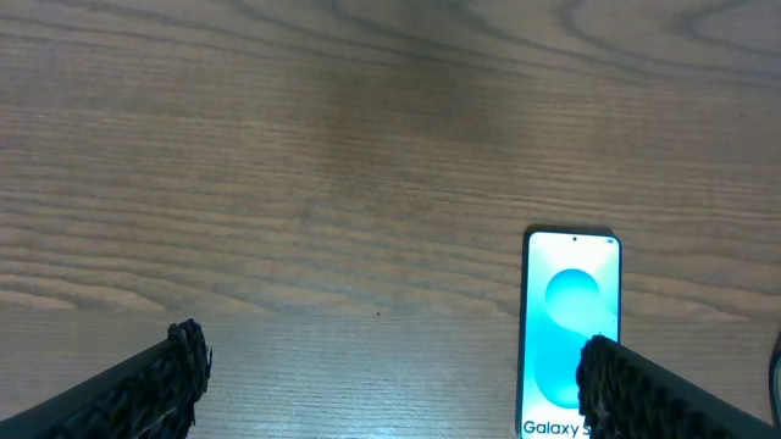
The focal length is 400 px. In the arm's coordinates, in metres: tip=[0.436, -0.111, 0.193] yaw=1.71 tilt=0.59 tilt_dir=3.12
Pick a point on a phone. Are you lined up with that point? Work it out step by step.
Phone: pixel (570, 279)
Spot straight below the gripper: (363, 298)
Error right in the picture ~ 0.154 m
Error up in the picture ~ 0.014 m
Picture right, in the arm's axes = (cos(yaw), sin(yaw)) = (cos(1.71), sin(1.71)) = (-0.139, 0.990)
Picture up, in the arm's axes = (-sin(yaw), cos(yaw)) = (-0.990, -0.139)
Move = error right * picture right + error up * picture up = 0.154 * (-0.139, 0.990) + 0.014 * (-0.990, -0.139) = (-0.035, 0.151) m
Target = tip + move = (0.436, -0.111) + (-0.035, 0.151) = (0.401, 0.040) m
Distance to move = sqrt((-0.035)**2 + 0.151**2) = 0.155 m
Lined up (within 0.02 m)? 0.155 >= 0.02, so no
